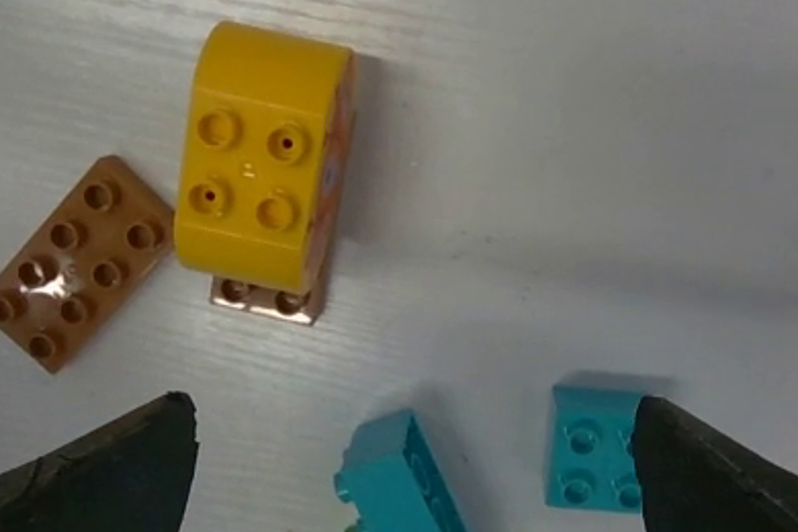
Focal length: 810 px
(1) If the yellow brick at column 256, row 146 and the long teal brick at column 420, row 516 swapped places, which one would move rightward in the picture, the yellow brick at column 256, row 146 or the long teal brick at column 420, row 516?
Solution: the yellow brick
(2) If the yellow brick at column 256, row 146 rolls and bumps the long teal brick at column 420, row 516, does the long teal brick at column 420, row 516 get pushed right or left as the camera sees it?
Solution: right
